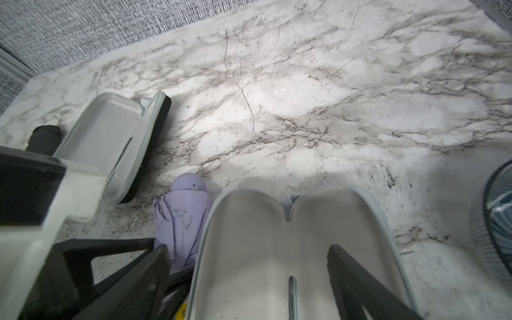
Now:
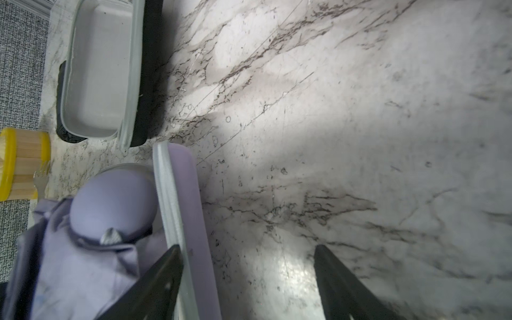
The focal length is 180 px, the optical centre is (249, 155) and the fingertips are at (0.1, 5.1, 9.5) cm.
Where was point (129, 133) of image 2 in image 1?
[124, 193]
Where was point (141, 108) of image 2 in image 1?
[137, 175]
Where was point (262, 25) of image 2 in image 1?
[229, 138]
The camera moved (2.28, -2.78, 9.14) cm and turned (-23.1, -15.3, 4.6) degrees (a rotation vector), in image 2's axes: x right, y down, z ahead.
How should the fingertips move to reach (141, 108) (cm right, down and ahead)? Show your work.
Same point in image 1: (137, 175)
Lens distortion: small
Without the rotation = (137, 175) rotated by (23.1, 15.3, -4.6) degrees = (193, 109)
Shift in x = 193 - 141 = 52 px
Pixels from centre = 193 - 249 = -56 px
Depth = (focal length * move right - pixels from centre * move ahead) / shift = (180 * 2.28 - (-56) * 9.14) / 52 = (410.4 - (-511.84)) / 52 = 922.24 / 52 = 17.7 cm
Right of the camera: about -10.6 cm
Down from the camera: about -4.2 cm
Offset = (right, down, depth) - fingertips = (-10.6, -4.2, 17.7) - (0.1, 5.1, 9.5) = (-10.7, -9.3, 8.2) cm
Between the fingers? no
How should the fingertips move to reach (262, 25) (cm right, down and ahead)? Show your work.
Same point in image 1: (229, 138)
Lens distortion: small, but non-square pixels can throw off triangulation
Estimated depth: about 15.2 cm
Right of the camera: about 1.2 cm
Down from the camera: about -10.2 cm
Offset = (right, down, depth) - fingertips = (1.2, -10.2, 15.2) - (0.1, 5.1, 9.5) = (1.1, -15.3, 5.7) cm
Between the fingers? no
